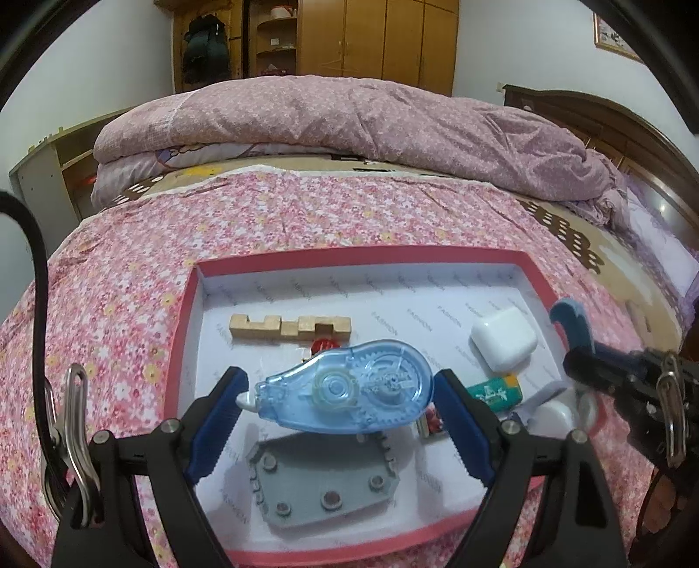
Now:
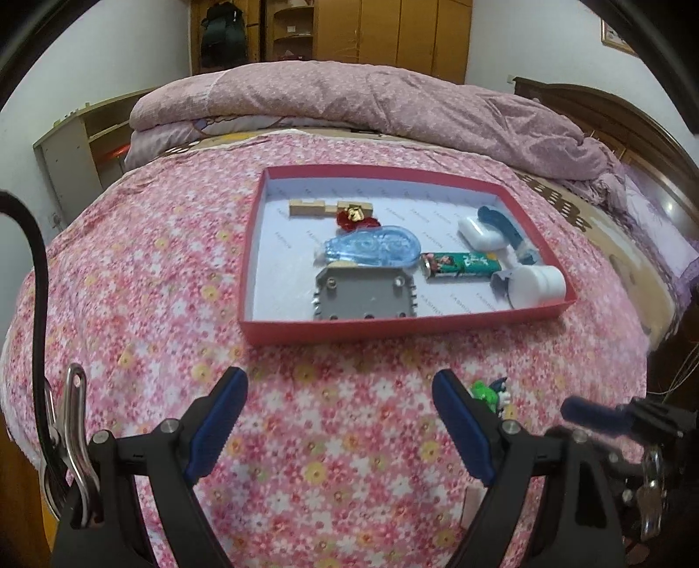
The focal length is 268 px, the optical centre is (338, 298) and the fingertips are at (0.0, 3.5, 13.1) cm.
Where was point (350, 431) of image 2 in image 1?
out of view
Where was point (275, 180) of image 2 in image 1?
[213, 277]
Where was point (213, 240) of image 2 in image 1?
[140, 378]
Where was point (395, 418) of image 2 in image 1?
out of view
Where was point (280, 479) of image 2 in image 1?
out of view
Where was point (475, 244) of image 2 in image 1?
[493, 363]
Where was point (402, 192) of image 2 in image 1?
[394, 276]
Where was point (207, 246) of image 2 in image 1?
[135, 389]
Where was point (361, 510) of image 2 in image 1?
out of view
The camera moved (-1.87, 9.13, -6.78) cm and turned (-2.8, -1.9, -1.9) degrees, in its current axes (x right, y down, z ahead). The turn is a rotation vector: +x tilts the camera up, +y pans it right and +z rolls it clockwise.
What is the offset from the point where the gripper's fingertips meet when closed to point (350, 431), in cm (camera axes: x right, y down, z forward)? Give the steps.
Same point in image 1: out of view, so can't triangulate
Depth ≈ 13.9 cm
Right of the camera ≈ 0.7 cm
Down from the camera ≈ 7.6 cm
Offset = (right, down, depth) − fingertips = (0.7, 7.6, 13.9) − (0.0, 3.5, 13.1) = (0.7, 4.1, 0.8) cm
Between the fingers? no
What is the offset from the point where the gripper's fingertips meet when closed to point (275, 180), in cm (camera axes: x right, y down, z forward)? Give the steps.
Same point in image 1: (213, 277)
Lens distortion: too large to triangulate
Depth ≈ 24.2 cm
Right of the camera ≈ -6.2 cm
Down from the camera ≈ -11.7 cm
Offset = (right, down, depth) − fingertips = (-6.2, -11.7, 24.2) − (0.0, 3.5, 13.1) = (-6.2, -15.2, 11.1) cm
Between the fingers? no
